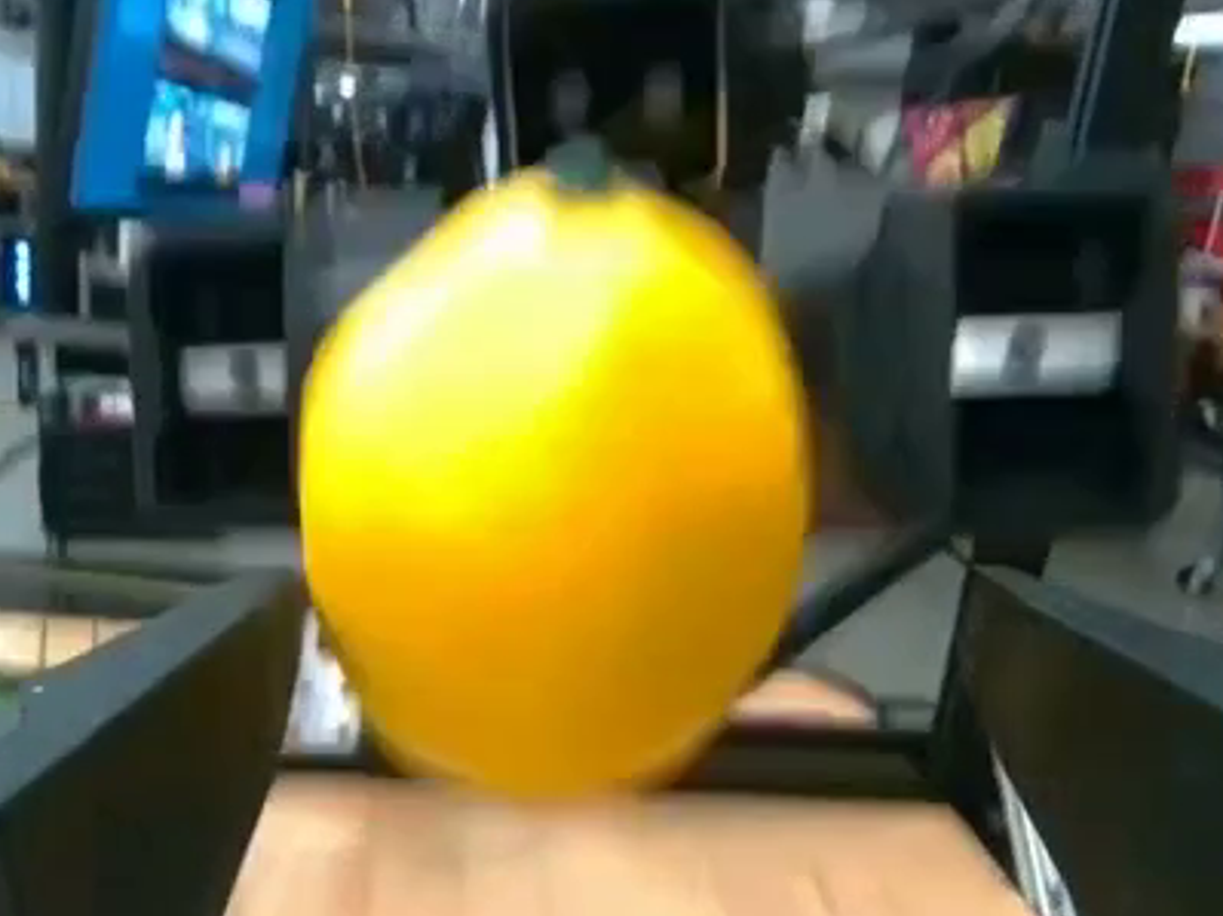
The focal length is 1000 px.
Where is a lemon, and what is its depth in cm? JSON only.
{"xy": [553, 479], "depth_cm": 8.3}
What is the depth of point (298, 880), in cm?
51.8
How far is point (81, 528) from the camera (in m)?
3.068
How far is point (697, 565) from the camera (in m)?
0.085
